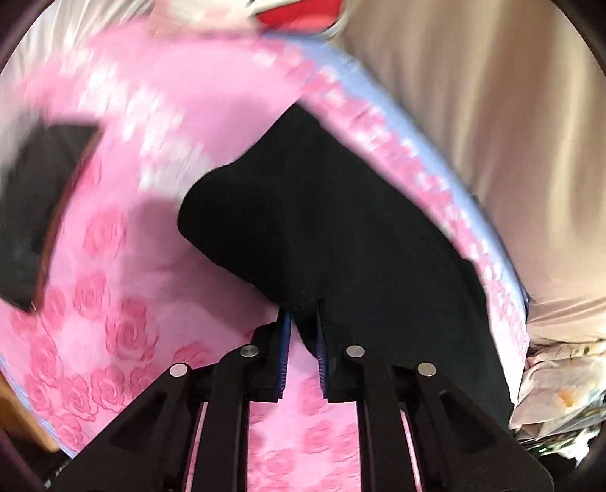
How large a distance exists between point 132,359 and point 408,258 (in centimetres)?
24.1

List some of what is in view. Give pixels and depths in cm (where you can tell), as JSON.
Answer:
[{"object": "beige curtain", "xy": [492, 132]}, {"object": "pink rose-patterned bed cover", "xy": [113, 302], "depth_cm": 10.7}]

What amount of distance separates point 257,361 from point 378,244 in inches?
6.06

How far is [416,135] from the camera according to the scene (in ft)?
1.253

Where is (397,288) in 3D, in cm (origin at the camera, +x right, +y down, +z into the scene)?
(8.6, 3.7, 19.5)

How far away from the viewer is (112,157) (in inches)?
5.02

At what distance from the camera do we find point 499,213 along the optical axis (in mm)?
376

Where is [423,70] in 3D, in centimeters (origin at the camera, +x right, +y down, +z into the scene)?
(21.6, -31.4, 28.3)

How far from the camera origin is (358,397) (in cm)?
6.2

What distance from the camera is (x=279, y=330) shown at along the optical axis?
9.3 cm

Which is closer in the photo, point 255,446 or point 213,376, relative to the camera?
point 213,376

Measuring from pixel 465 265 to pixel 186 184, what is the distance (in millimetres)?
338

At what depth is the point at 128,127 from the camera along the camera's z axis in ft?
0.456

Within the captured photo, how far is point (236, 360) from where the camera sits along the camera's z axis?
70 mm

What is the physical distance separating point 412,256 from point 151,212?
232 millimetres

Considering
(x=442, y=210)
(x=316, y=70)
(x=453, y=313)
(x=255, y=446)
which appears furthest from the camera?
(x=442, y=210)

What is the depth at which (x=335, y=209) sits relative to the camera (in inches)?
7.13

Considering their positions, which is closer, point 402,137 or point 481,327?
point 481,327
